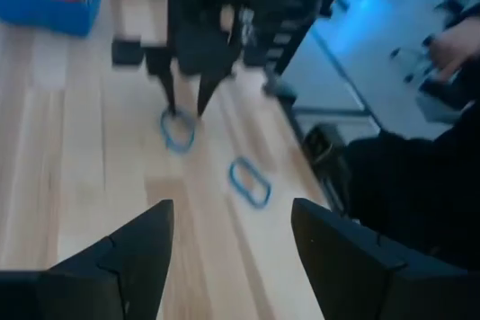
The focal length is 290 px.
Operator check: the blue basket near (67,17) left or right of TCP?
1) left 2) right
1)
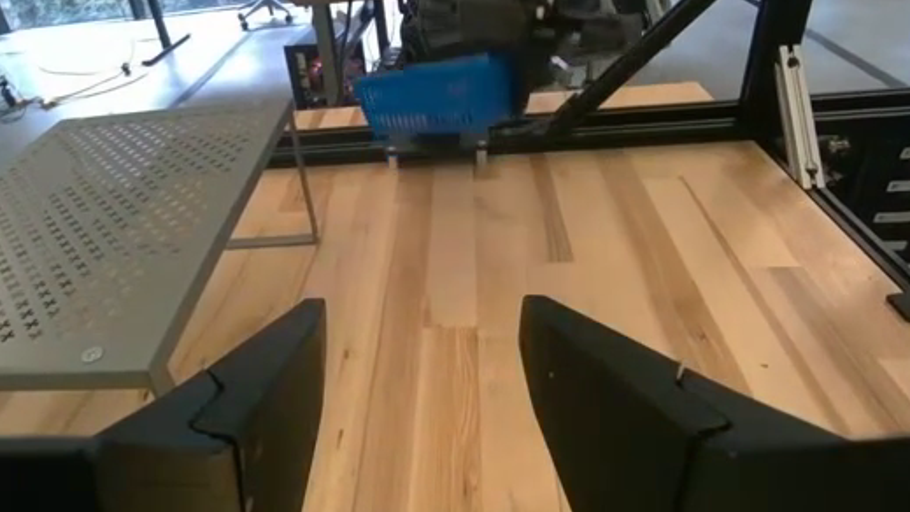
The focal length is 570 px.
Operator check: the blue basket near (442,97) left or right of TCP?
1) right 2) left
1)
